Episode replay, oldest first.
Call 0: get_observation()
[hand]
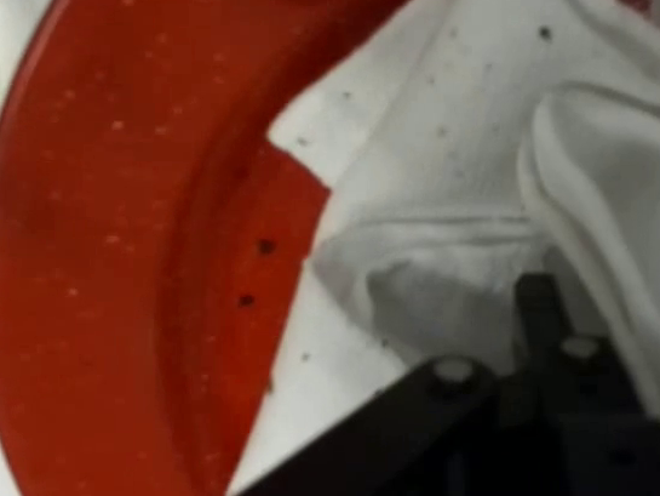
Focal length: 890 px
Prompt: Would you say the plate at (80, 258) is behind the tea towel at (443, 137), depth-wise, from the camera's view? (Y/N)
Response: Y

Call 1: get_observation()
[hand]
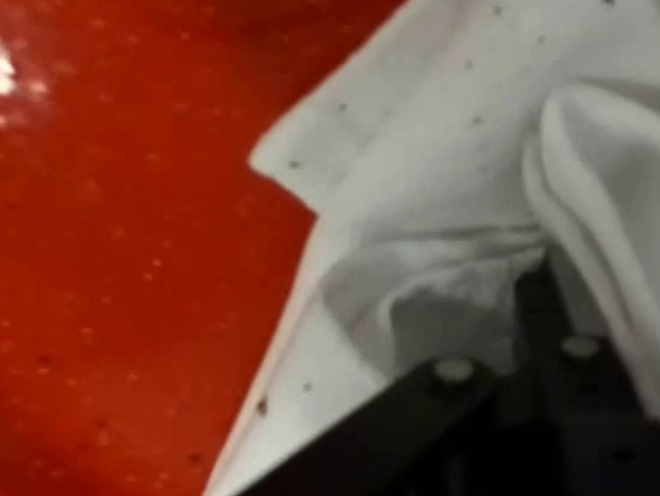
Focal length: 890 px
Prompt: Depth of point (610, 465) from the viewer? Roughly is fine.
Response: Close to 9 cm.

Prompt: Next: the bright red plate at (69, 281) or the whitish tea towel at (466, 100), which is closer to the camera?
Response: It's the whitish tea towel.

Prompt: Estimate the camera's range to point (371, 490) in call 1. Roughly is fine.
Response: Looks like 10 cm.

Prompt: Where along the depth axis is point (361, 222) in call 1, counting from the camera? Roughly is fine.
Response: Around 16 cm.

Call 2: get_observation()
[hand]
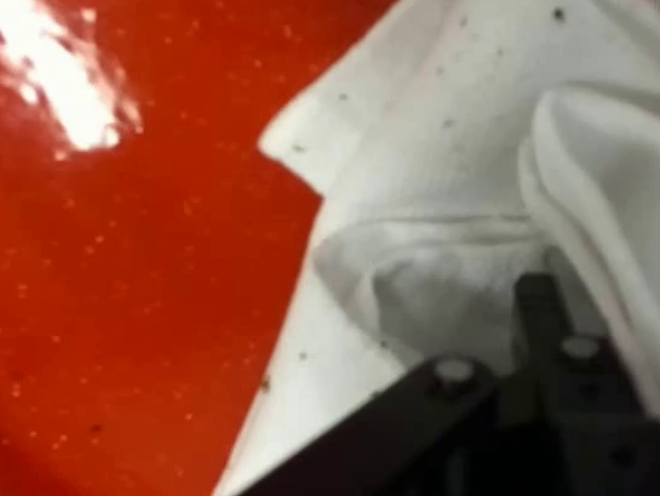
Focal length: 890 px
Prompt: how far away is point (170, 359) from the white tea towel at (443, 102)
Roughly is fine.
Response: I get 10 cm.

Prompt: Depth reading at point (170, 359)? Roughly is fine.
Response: Estimated at 21 cm.

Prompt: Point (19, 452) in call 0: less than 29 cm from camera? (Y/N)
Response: Y

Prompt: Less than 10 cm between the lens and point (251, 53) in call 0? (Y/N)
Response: N

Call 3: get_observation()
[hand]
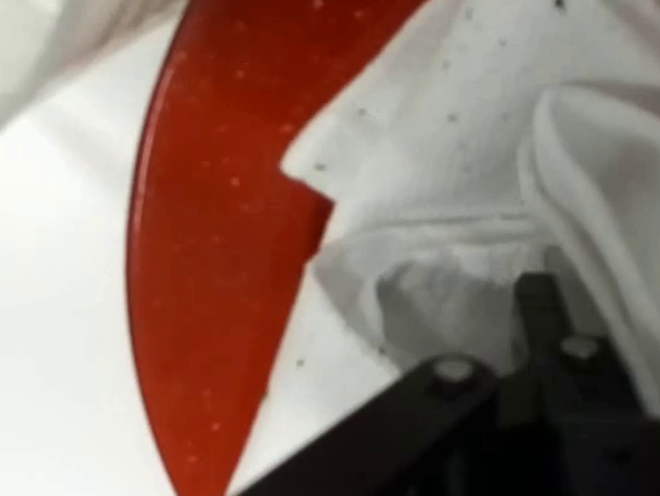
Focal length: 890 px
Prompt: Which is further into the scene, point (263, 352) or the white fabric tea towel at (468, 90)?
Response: I'd go with point (263, 352).

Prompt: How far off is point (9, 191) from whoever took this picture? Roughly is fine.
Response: About 22 cm from the camera.

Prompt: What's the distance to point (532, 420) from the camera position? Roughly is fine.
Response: Looks like 12 cm.

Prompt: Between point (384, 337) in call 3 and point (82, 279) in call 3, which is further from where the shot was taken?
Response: Point (82, 279) in call 3 sits farther back.

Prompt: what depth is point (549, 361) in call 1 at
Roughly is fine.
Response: It's about 12 cm away.

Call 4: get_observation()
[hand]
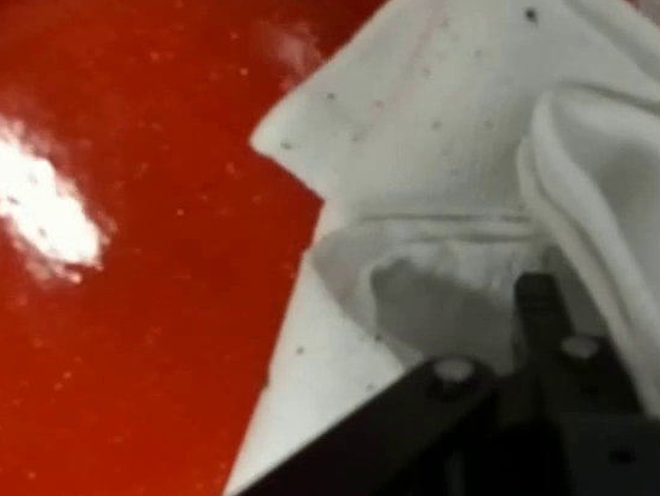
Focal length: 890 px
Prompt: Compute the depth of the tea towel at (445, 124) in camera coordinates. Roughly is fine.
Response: Around 15 cm.

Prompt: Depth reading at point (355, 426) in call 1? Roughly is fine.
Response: Around 11 cm.

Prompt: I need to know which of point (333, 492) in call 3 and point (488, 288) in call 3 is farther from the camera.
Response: That's point (488, 288) in call 3.

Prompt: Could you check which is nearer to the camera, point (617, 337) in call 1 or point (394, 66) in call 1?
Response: Pretty sure it's point (617, 337) in call 1.

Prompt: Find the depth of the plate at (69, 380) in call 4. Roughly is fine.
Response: Maybe 21 cm.

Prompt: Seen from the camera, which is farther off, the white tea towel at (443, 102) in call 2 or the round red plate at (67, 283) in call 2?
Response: That would be the round red plate.

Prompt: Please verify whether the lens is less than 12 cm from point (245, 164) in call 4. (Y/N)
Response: N

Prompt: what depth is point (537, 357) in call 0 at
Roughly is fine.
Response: About 13 cm from the camera.

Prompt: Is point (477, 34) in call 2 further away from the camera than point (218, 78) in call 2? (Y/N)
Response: N

